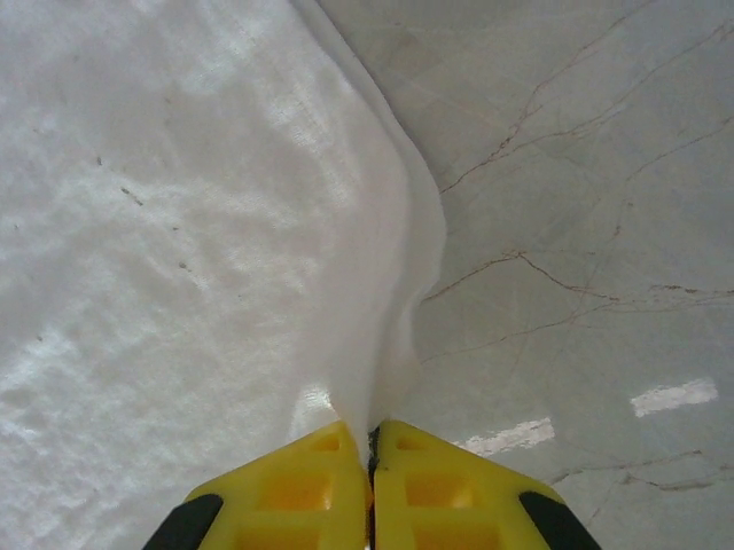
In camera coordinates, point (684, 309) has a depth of 11.1 cm.
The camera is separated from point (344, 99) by 12.7 cm.
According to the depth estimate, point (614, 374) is 11.9 cm from the camera.
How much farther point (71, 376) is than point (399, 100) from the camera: 6.7 cm.
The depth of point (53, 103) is 16.1 cm.
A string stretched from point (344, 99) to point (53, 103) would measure 11.3 cm.
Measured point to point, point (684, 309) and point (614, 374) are 2.3 cm apart.
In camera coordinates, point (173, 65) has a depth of 14.2 cm.
